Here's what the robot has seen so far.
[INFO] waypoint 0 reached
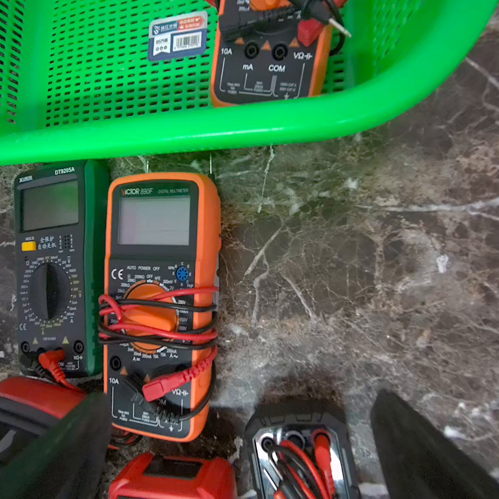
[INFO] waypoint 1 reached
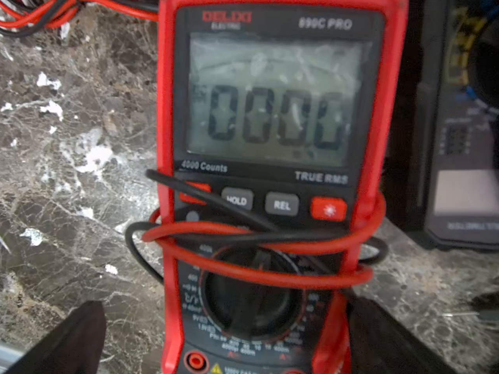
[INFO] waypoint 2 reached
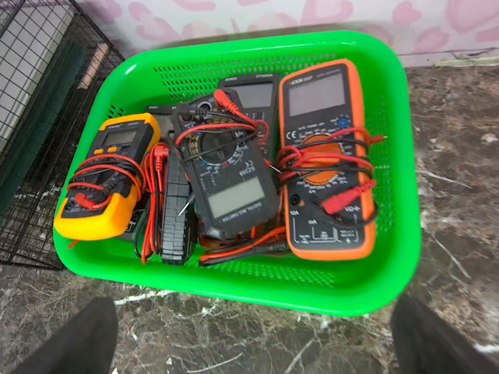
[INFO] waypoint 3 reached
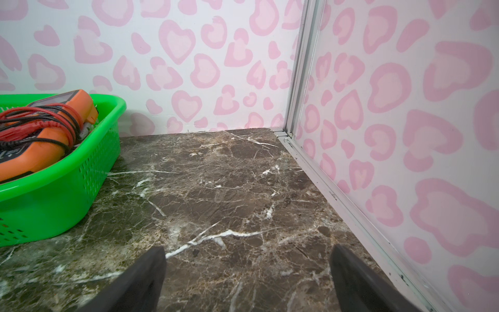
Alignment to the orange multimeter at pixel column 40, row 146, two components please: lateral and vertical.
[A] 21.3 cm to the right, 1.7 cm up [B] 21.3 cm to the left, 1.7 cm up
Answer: B
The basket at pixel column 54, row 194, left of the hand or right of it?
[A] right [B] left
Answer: B
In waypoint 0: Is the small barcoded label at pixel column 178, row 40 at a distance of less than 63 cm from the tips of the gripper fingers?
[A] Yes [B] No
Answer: A
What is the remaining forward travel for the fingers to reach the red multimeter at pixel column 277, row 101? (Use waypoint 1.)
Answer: 1.8 cm.
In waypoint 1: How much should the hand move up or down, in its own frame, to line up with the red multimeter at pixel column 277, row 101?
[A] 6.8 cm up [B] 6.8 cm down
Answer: A
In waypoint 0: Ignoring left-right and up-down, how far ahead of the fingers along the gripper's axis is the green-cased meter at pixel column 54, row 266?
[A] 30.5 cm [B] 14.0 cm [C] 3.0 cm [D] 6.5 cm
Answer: B
